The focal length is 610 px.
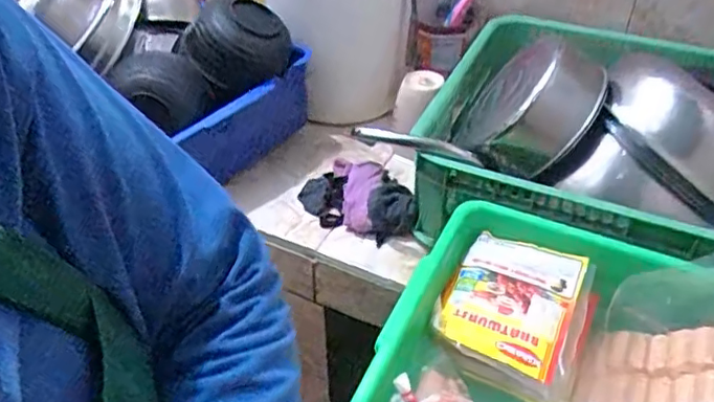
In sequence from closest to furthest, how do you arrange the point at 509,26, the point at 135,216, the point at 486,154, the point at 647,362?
the point at 135,216, the point at 647,362, the point at 486,154, the point at 509,26

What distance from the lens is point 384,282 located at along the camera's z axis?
0.702 metres

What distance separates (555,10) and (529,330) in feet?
2.172

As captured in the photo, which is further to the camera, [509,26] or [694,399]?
[509,26]

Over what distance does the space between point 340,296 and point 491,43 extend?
407 mm

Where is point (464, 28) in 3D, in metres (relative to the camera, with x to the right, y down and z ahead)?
(0.165, -0.264, 0.930)

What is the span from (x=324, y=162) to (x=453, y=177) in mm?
243

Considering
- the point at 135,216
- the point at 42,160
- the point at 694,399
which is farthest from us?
the point at 694,399

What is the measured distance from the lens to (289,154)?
90.3cm

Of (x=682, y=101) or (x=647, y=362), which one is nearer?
(x=647, y=362)

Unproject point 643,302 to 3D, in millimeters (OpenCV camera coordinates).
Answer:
(260, 92, 552)

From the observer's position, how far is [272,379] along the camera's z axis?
1.042 ft

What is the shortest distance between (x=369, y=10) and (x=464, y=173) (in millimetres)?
288

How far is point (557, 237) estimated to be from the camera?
0.595 meters

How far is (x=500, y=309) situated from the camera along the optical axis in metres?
0.546

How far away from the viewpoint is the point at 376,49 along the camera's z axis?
2.788ft

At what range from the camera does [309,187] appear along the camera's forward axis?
31.99 inches

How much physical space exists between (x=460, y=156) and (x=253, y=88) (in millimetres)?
276

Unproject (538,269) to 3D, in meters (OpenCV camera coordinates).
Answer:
(0.172, 0.065, 0.576)

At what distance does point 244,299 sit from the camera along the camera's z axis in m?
0.331

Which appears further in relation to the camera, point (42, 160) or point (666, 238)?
point (666, 238)

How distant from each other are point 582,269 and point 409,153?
34.9 cm

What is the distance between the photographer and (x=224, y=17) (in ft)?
2.459
